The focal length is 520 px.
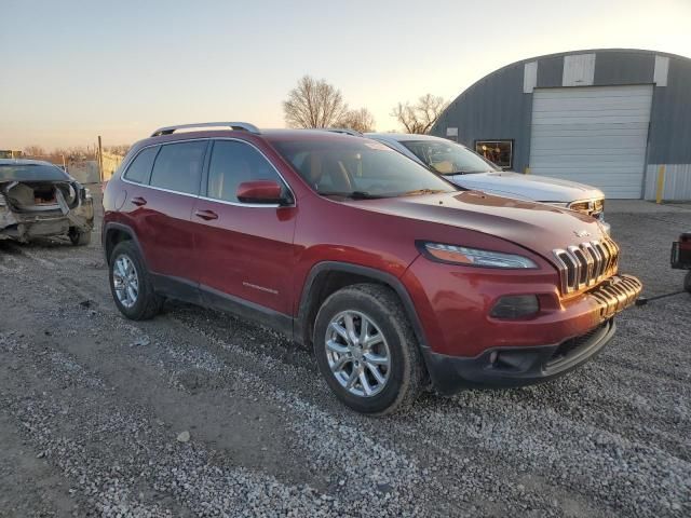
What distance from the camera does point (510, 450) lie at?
2.84 metres

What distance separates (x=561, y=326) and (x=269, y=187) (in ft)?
6.38

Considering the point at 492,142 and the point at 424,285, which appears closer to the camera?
the point at 424,285

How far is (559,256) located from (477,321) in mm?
617

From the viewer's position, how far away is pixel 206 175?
13.8 feet

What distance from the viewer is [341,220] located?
316 cm

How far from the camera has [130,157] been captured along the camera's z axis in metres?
5.26

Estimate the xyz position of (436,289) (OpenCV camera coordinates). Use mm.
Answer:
(483, 163, 2734)

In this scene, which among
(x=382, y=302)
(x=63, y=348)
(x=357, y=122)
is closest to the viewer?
(x=382, y=302)

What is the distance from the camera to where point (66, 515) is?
2346mm

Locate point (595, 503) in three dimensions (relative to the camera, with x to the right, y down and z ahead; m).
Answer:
(1.16, 1.13, 2.39)

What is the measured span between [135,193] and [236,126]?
1.43m

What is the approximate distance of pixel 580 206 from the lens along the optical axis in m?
6.31

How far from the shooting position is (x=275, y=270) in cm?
352

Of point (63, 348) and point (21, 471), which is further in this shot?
point (63, 348)

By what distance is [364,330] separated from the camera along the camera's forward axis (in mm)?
3090

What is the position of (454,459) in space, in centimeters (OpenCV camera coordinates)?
(58, 107, 277)

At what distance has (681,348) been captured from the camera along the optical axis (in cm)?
425

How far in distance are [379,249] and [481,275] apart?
59 cm

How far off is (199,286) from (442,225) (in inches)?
88.9

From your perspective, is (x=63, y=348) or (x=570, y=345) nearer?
(x=570, y=345)

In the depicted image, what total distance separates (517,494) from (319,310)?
1581 mm

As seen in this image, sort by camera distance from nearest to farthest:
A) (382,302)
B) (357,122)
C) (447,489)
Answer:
(447,489), (382,302), (357,122)
